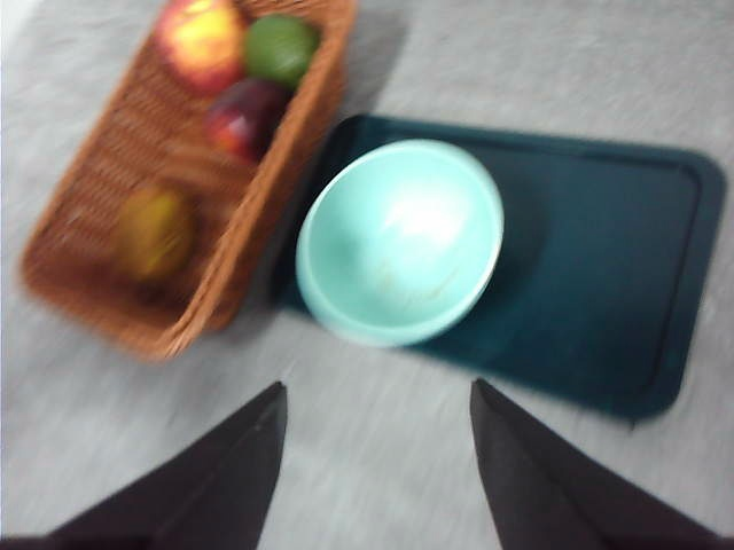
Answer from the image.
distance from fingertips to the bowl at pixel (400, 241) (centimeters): 23.9
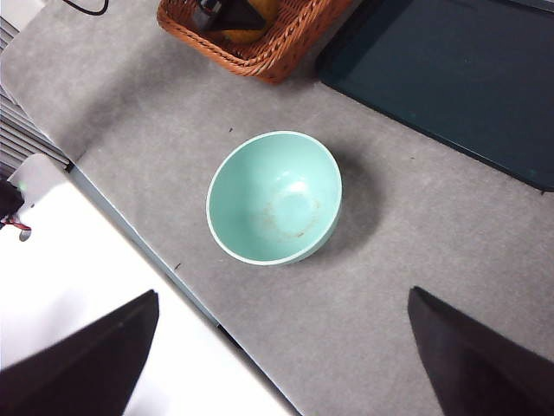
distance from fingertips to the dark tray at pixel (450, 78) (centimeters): 32.3
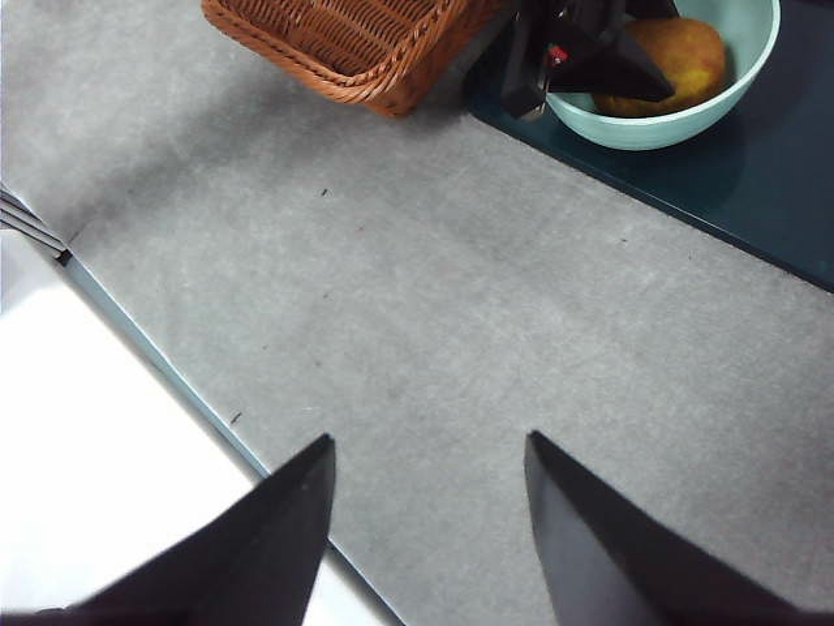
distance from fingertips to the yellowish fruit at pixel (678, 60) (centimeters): 26.5
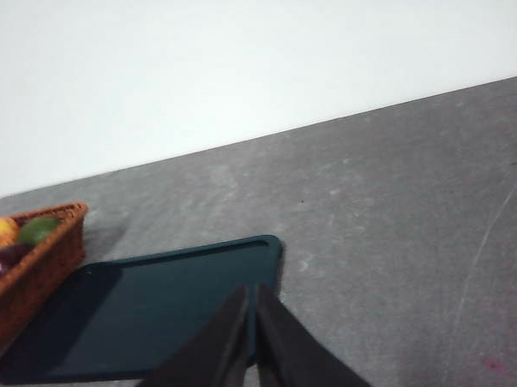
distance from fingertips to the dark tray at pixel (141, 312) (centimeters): 28.0
